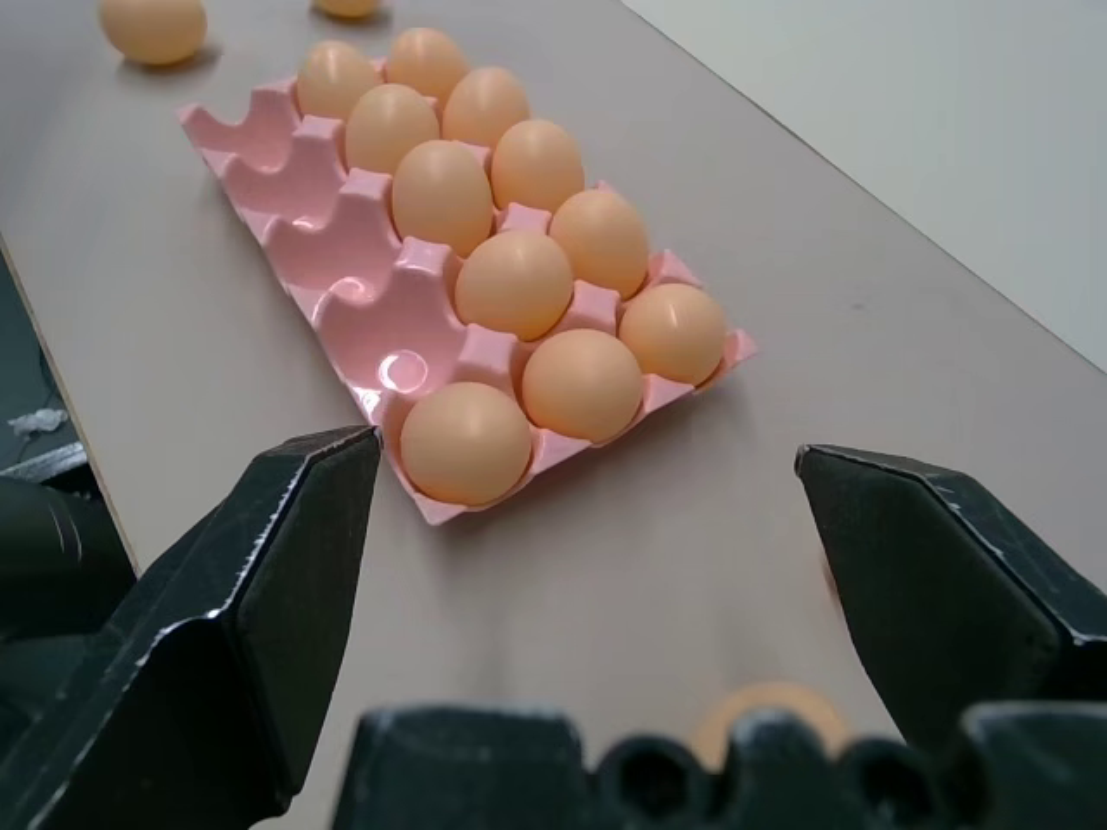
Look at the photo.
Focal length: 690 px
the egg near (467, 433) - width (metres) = 0.039
